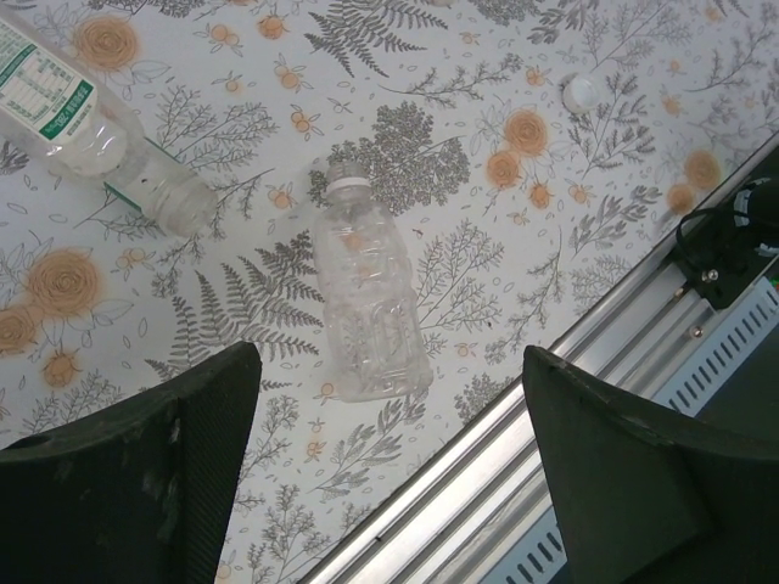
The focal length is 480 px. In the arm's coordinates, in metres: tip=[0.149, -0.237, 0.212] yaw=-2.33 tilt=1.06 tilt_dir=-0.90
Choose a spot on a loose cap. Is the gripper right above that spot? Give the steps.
Loose cap: at (581, 91)
Going straight down, the gripper lands at: (323, 365)
Offset right in the image ≈ 0.216 m
Offset up in the image ≈ 0.235 m
Image right, in the arm's axes = (cos(yaw), sin(yaw)) = (cos(-2.33), sin(-2.33)) = (-0.688, -0.725)
Image up, in the arm's axes = (-sin(yaw), cos(yaw)) = (0.725, -0.688)
Move = offset right * image right + offset up * image up = 0.216 * (-0.688, -0.725) + 0.235 * (0.725, -0.688) = (0.022, -0.318) m
New position = tip + move = (0.149, -0.237) + (0.022, -0.318) = (0.171, -0.555) m
Distance to move = sqrt(0.022^2 + (-0.318)^2) = 0.319 m
Lined up (within 0.02 m)? 0.319 >= 0.02, so no
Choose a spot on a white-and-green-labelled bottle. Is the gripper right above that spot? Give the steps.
White-and-green-labelled bottle: at (85, 128)
Going straight down, the gripper lands at: (323, 365)
Offset right in the image ≈ -0.147 m
Offset up in the image ≈ 0.133 m
Image right, in the arm's axes = (cos(yaw), sin(yaw)) = (cos(-2.33), sin(-2.33)) = (-0.688, -0.725)
Image up, in the arm's axes = (-sin(yaw), cos(yaw)) = (0.725, -0.688)
Move = offset right * image right + offset up * image up = -0.147 * (-0.688, -0.725) + 0.133 * (0.725, -0.688) = (0.198, 0.015) m
New position = tip + move = (0.149, -0.237) + (0.198, 0.015) = (0.347, -0.222) m
Distance to move = sqrt(0.198^2 + 0.015^2) = 0.199 m
Lined up (within 0.02 m)? 0.199 >= 0.02, so no
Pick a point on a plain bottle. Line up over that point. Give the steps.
Plain bottle: at (366, 304)
Going straight down, the gripper lands at: (323, 365)
Offset right in the image ≈ 0.031 m
Offset up in the image ≈ 0.044 m
Image right, in the arm's axes = (cos(yaw), sin(yaw)) = (cos(-2.33), sin(-2.33)) = (-0.688, -0.725)
Image up, in the arm's axes = (-sin(yaw), cos(yaw)) = (0.725, -0.688)
Move = offset right * image right + offset up * image up = 0.031 * (-0.688, -0.725) + 0.044 * (0.725, -0.688) = (0.011, -0.053) m
New position = tip + move = (0.149, -0.237) + (0.011, -0.053) = (0.160, -0.290) m
Distance to move = sqrt(0.011^2 + (-0.053)^2) = 0.054 m
Lined up already (within 0.02 m)? 0.054 >= 0.02, so no
